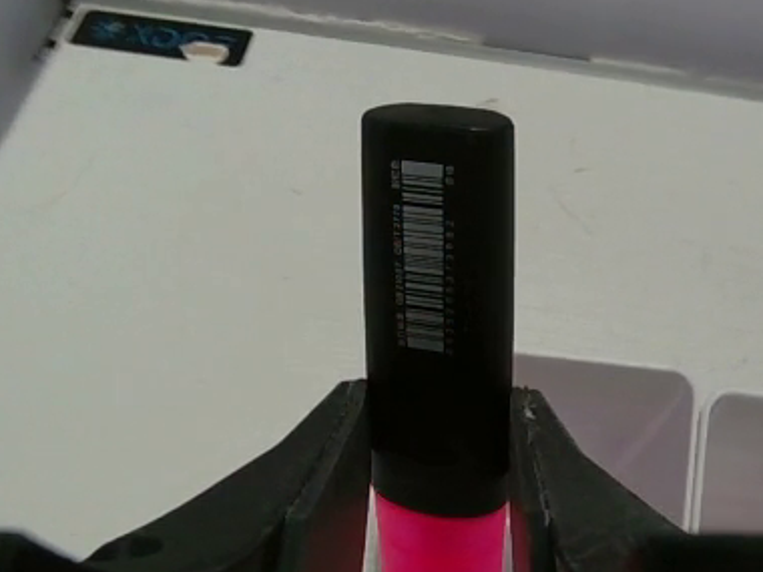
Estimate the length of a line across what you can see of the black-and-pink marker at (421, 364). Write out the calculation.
True size ≈ 2.4 cm
Opposite edges: (368, 364), (511, 364)
Size in pixels = 511 − 368 = 143 px
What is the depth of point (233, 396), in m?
0.378
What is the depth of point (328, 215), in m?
0.438
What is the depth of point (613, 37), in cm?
53.1
